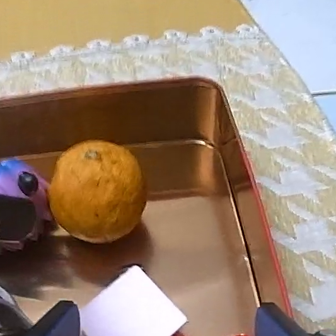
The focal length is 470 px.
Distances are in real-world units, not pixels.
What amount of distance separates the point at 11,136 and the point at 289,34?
0.282 metres

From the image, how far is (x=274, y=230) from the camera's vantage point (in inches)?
10.79

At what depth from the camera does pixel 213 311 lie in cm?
23.5

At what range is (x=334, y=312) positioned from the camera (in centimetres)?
23.4

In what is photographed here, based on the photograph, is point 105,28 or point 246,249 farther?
point 105,28

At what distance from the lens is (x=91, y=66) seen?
0.396 m

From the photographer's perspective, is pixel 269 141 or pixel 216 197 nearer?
pixel 216 197

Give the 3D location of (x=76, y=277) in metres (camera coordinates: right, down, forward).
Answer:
(-0.051, 0.060, 0.253)

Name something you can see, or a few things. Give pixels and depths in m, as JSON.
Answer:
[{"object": "white card", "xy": [132, 319], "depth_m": 0.210}]

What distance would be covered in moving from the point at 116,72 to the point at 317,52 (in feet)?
0.604

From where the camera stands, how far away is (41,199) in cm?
23.7

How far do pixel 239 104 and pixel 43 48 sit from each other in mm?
194

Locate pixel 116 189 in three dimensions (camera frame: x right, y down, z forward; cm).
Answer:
(-2.6, 1.1, 23.2)

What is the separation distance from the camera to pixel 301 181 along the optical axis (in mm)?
300

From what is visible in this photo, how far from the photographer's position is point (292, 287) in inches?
9.70

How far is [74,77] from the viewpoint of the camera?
0.388 metres

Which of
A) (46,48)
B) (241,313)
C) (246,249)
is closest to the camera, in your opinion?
(241,313)
